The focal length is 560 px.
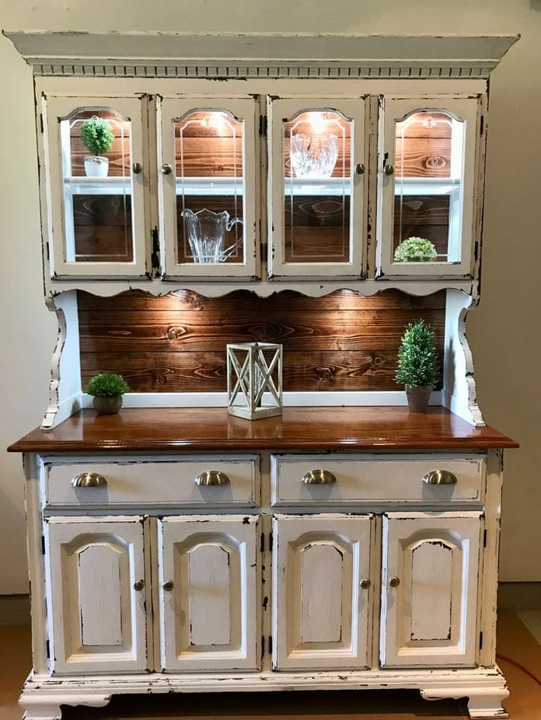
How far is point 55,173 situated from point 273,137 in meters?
0.70

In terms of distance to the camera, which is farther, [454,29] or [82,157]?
[454,29]

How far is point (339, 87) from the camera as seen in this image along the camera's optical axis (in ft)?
5.88

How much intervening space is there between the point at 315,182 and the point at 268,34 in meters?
0.45

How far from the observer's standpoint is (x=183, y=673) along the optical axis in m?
1.73

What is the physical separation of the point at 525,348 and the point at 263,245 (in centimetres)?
120

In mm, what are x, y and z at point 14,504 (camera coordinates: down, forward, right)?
(594, 2267, -1051)

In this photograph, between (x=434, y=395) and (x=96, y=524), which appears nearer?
(x=96, y=524)

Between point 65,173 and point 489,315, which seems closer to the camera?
point 65,173

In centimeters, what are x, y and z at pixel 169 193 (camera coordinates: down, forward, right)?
(-54, 180, -32)

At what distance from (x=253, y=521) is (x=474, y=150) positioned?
1379mm

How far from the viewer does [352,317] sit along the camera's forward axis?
2.18 meters

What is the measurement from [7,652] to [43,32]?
2.16m

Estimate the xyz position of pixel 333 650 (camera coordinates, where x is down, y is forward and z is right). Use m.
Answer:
(0.92, 1.75, 0.20)

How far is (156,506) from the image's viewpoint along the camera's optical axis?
5.58 ft

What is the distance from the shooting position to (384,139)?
1797 millimetres

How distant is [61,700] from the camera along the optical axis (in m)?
1.71

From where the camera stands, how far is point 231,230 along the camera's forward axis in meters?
1.86

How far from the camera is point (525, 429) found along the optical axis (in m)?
2.31

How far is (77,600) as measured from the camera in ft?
5.63

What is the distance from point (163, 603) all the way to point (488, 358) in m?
1.55
